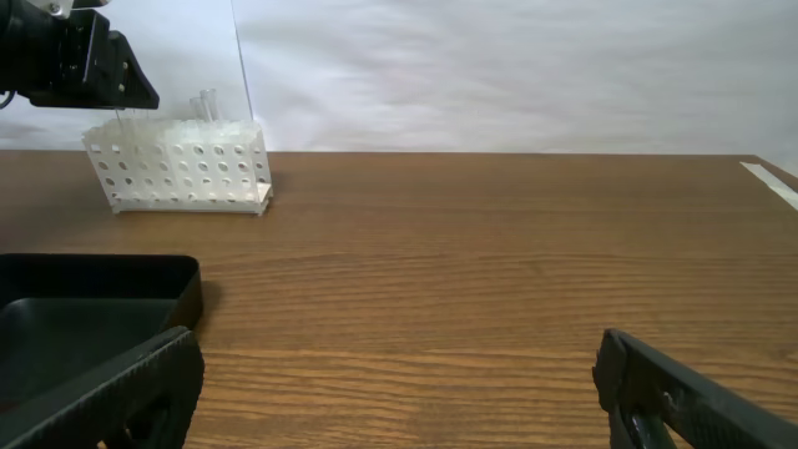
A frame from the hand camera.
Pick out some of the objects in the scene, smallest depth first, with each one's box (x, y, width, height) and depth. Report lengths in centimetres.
- black plastic bin: [0, 254, 202, 165], 33.1 cm
- white test tube rack: [84, 118, 189, 98], 44.6 cm
- clear glass test tube: [201, 89, 20, 32], 56.2 cm

